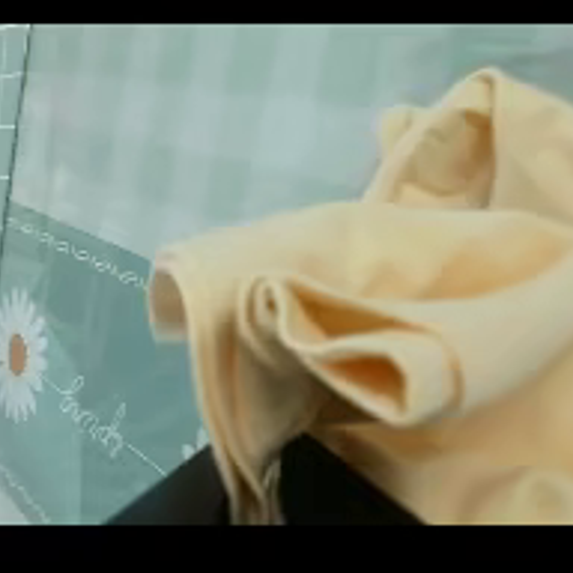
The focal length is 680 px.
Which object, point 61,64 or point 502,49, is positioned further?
point 61,64

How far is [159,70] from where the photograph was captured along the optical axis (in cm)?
46.8

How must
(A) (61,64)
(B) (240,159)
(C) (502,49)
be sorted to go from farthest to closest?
(A) (61,64) → (B) (240,159) → (C) (502,49)

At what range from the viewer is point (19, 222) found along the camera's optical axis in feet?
2.085

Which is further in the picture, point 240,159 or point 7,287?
point 7,287

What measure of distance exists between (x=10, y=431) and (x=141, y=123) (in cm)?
33.9

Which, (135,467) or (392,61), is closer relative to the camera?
(392,61)

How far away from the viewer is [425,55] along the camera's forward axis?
31.5cm

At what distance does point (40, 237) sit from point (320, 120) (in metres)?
0.341

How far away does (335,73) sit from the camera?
0.353 m

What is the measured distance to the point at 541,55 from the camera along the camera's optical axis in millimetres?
277

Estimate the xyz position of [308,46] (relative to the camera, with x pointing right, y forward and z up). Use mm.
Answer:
(12, 367, 127)

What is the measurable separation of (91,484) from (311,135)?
330mm

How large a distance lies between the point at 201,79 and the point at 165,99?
40 millimetres

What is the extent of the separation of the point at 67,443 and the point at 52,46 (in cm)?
33.9

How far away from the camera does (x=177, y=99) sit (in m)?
0.453

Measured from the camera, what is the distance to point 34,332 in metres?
0.607

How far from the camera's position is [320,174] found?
1.176 ft

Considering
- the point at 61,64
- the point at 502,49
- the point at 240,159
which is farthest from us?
the point at 61,64

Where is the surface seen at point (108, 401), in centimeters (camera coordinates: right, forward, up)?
(-13.4, 50.9, -8.7)

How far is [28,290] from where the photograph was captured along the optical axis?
2.028 ft

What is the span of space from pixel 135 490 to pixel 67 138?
29.3 centimetres

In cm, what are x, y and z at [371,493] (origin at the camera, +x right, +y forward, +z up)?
(1.8, 14.5, -4.4)
